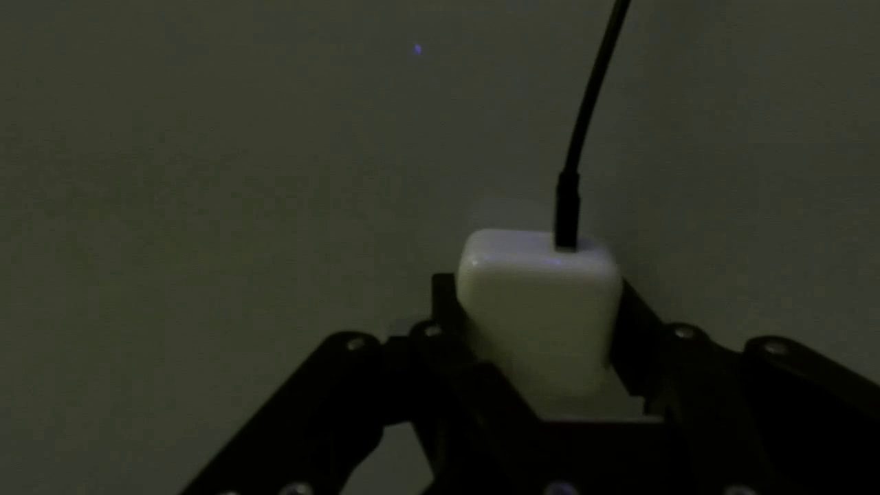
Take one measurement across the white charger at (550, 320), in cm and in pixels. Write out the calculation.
Real span ~ 4.4 cm
Endpoints: (461, 305), (611, 331)
Span in the image = sqrt((611 - 461)**2 + (331 - 305)**2) = 152 px
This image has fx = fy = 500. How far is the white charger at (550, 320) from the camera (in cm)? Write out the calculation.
Depth = focal length * real span / span in the image = 500 * 4.4 / 152 = 14.5 cm
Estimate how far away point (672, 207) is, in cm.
16.7
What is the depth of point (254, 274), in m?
0.188
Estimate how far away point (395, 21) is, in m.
0.154
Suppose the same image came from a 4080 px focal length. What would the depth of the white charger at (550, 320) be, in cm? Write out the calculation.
Depth = focal length * real span / span in the image = 4080 * 4.4 / 152 = 118.1 cm
